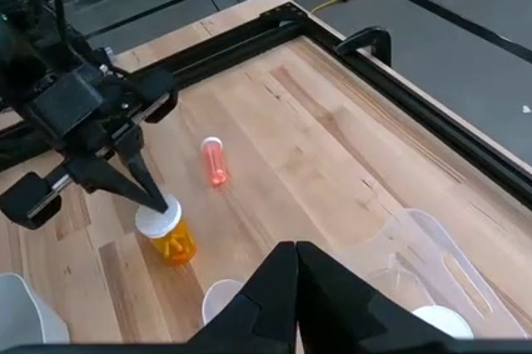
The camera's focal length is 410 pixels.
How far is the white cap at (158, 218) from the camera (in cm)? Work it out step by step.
Real span ~ 4.5 cm
Opposite edges: (138, 228), (181, 207)
Span in pixels = sqrt((181 - 138)**2 + (228 - 207)**2) = 48 px
Depth = focal length * real span / span in pixels = 410 * 4.5 / 48 = 38.4 cm
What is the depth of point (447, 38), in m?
2.078
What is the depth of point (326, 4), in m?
2.490
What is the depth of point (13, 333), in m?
0.392
